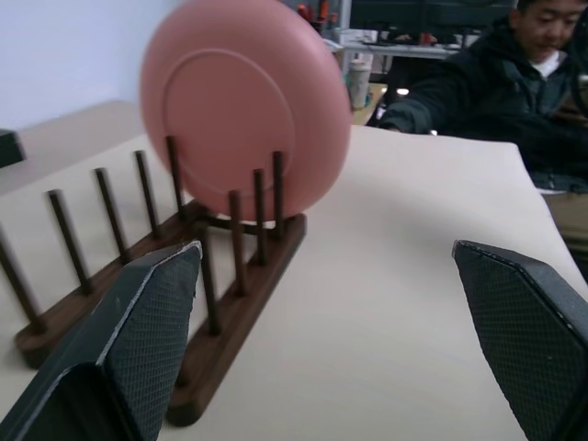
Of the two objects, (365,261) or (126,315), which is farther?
(365,261)

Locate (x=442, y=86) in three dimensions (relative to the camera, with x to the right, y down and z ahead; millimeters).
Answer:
(401, -368, 973)

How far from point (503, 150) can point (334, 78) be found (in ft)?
1.502

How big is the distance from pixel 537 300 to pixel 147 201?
296 mm

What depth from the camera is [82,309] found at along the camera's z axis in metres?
0.246

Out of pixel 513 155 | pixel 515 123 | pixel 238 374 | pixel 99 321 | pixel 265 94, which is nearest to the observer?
pixel 99 321

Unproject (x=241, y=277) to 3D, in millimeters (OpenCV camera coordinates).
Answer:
(-37, 38, 257)

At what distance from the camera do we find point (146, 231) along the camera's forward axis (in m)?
0.348

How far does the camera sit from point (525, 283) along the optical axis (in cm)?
7.2

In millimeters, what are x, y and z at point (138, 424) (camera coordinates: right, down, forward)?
(-27, 35, 63)

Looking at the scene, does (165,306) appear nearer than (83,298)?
Yes

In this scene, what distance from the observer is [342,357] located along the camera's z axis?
0.737ft

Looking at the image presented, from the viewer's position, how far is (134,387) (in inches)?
2.49

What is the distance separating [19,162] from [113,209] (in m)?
0.352

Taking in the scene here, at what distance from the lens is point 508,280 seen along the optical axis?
0.078 meters

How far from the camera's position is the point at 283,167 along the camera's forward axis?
30.0cm

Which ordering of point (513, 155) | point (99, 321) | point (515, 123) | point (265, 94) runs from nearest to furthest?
1. point (99, 321)
2. point (265, 94)
3. point (513, 155)
4. point (515, 123)

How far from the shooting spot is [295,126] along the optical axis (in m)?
0.277

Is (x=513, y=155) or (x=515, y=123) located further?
(x=515, y=123)

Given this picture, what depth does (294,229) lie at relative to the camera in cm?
33.1

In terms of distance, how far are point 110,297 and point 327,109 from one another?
233 mm

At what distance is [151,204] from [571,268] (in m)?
0.365

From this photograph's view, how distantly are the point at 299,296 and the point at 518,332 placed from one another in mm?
208
